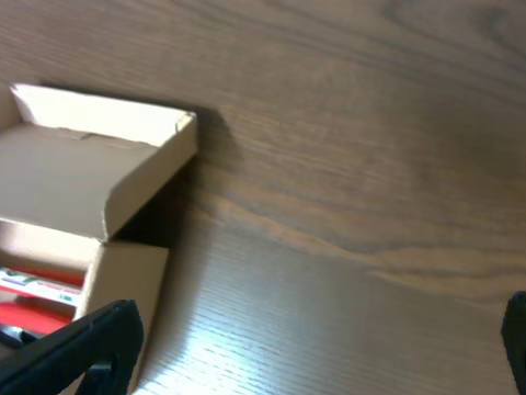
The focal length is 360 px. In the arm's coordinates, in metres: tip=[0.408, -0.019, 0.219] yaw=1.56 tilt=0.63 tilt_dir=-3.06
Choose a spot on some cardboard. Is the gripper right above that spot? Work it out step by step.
Cardboard: at (75, 154)
Spot straight below the gripper: (328, 284)
Error right in the picture: about -0.234 m
Error up in the picture: about 0.116 m
Picture right, in the arm's axes = (cos(yaw), sin(yaw)) = (cos(1.56), sin(1.56)) = (0.011, 1.000)
Picture up, in the arm's axes = (-sin(yaw), cos(yaw)) = (-1.000, 0.011)
Move = error right * picture right + error up * picture up = -0.234 * (0.011, 1.000) + 0.116 * (-1.000, 0.011) = (-0.119, -0.233) m
Goal = tip + move = (0.408, -0.019) + (-0.119, -0.233) = (0.289, -0.252) m
Distance to move = sqrt((-0.119)^2 + (-0.233)^2) = 0.262 m
Lined up (within 0.02 m)? 0.262 >= 0.02, so no
